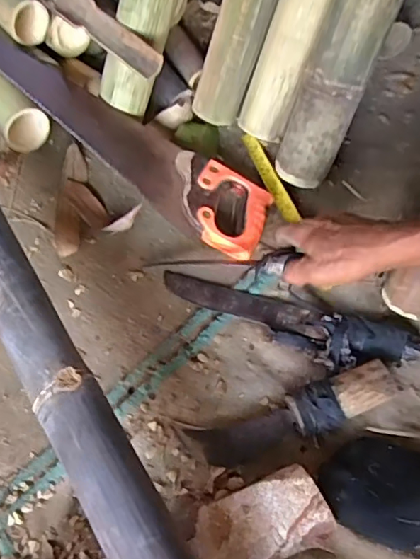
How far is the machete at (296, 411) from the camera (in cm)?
57.4
